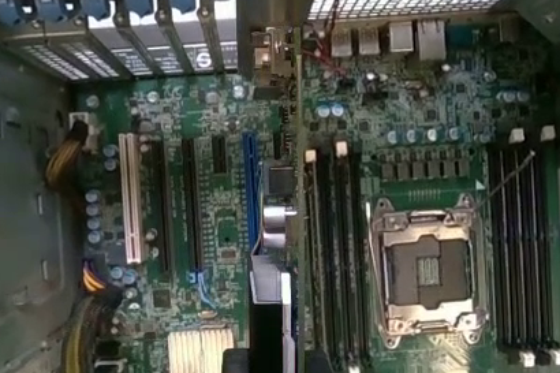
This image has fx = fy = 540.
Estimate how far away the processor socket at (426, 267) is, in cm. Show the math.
Physical span ≈ 8.2 cm
Edge pixels: (421, 211), (432, 332)
Apparent span = √((432 − 421)² + (332 − 211)²) = 121 px
Depth = focal length × physical span / apparent span = 540 × 8.2 / 121 = 36.6 cm
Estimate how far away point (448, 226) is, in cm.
36.1
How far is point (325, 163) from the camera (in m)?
0.358
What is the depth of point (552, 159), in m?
0.362
